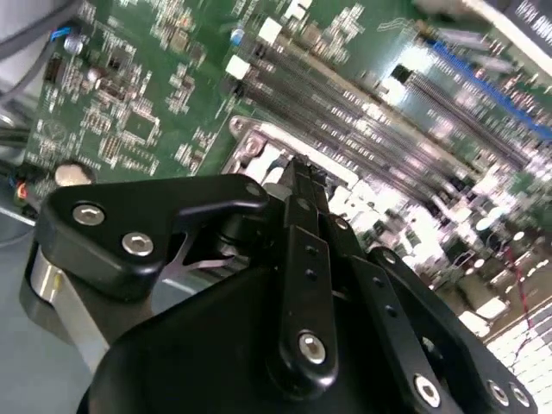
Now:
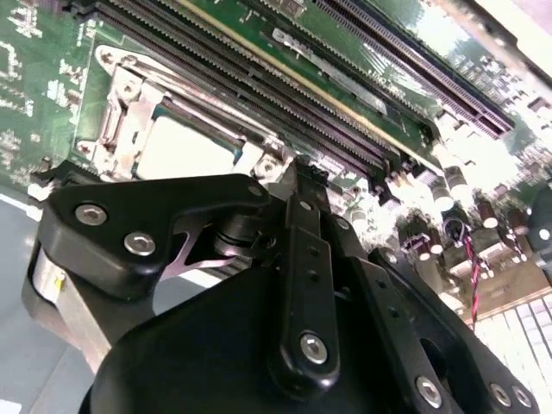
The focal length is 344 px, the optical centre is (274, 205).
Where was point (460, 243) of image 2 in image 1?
[500, 253]
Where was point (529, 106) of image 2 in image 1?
[535, 148]
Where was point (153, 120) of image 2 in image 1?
[268, 172]
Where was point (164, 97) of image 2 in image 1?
[280, 154]
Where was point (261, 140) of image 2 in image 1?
[348, 183]
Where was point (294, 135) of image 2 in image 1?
[373, 178]
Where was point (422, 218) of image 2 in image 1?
[463, 239]
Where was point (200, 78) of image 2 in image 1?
[309, 138]
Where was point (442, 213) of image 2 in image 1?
[481, 232]
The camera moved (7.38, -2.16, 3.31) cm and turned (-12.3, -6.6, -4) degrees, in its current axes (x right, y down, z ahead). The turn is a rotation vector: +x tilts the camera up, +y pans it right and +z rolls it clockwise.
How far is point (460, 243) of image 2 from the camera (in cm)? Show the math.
Match in image 1: (500, 253)
Lens distortion: small
Without the rotation = (500, 253) rotated by (12.3, 6.6, 4) degrees = (557, 198)
Shift in x = 557 - 460 = 97 px
Pixels from centre = 557 - 274 = 283 px
Depth = (focal length × move right - pixels from centre × move ahead) / shift = (344 × 7.38 - 283 × 3.31) / 97 = (2538.72 - 936.73) / 97 = 1601.99 / 97 = 16.5 cm
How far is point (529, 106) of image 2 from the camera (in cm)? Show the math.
Match in image 1: (535, 148)
Lens distortion: small
Without the rotation = (535, 148) rotated by (12.3, 6.6, 4) degrees = (630, 81)
Shift in x = 630 - 529 = 101 px
Pixels from centre = 630 - 274 = 356 px
Depth = (focal length × move right - pixels from centre × move ahead) / shift = (344 × 7.38 - 356 × 3.31) / 101 = (2538.72 - 1178.36) / 101 = 1360.36 / 101 = 13.5 cm
